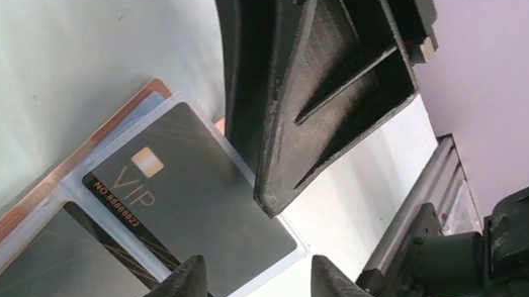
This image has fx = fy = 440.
Which side of the photo, bottom or top, should a crop start from so that the black VIP card at column 73, row 278 disappears before the grey card at column 169, row 184? Return JSON. -> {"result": "bottom"}
In a Cartesian frame with y pointing up over the image, would subtracting the y of the grey card at column 169, row 184 from the y of the black VIP card at column 73, row 278 give a negative or positive number? Return JSON. -> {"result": "negative"}
If a cursor that belongs on the black VIP card at column 73, row 278 sat on the grey card at column 169, row 184 instead, which way would it be off, right or left? Return JSON. -> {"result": "right"}
